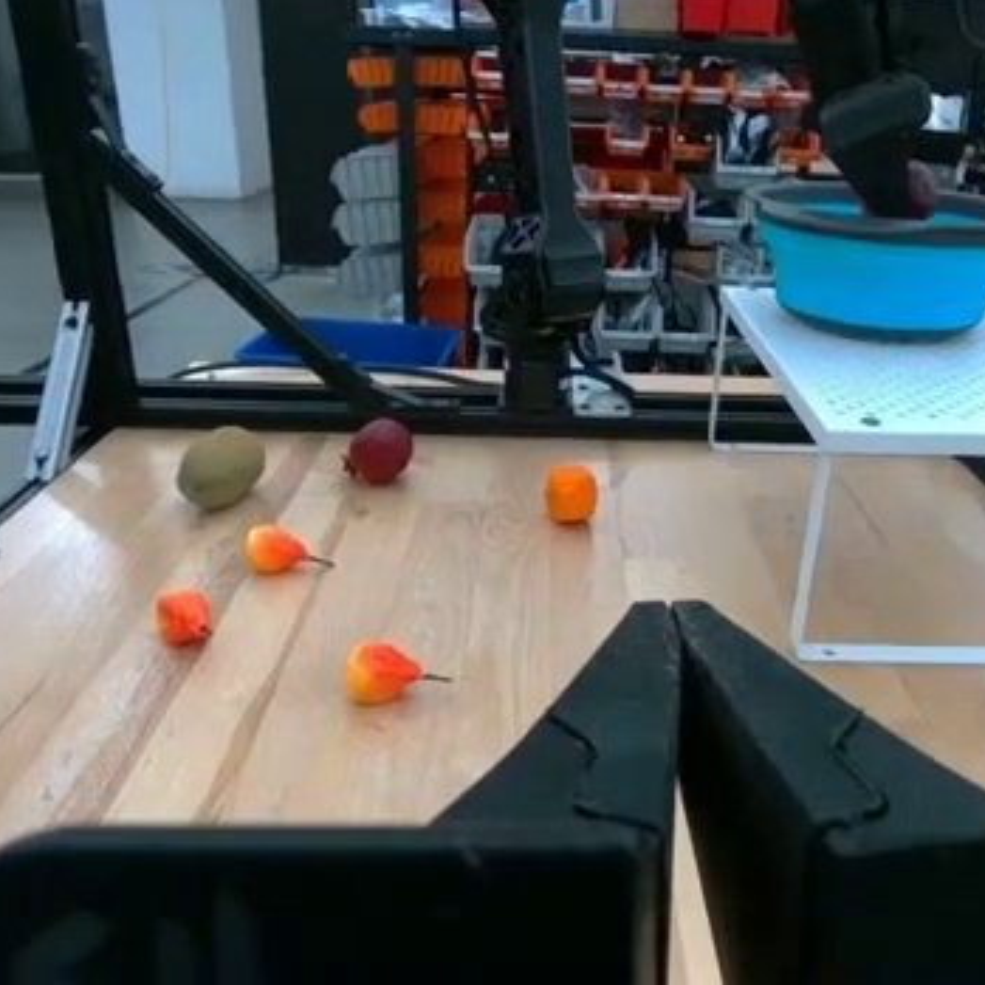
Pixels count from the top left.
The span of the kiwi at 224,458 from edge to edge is 0.048 m.
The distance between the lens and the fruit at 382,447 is 0.675 m.
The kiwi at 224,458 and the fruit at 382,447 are 0.110 m apart.
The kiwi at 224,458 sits 0.635 m from the camera.
